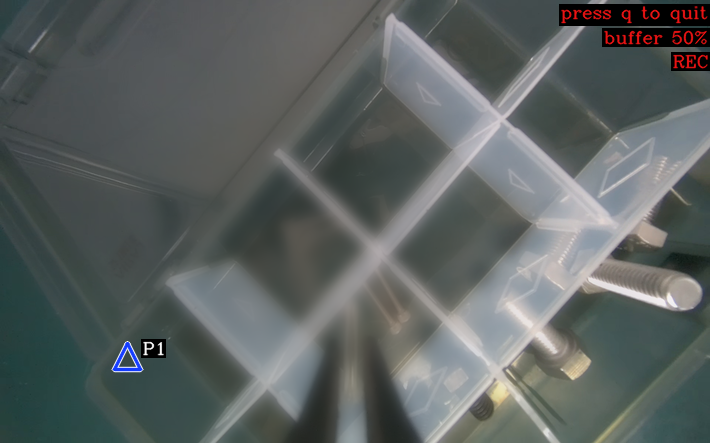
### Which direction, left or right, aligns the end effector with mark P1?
left

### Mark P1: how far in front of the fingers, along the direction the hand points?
30 millimeters

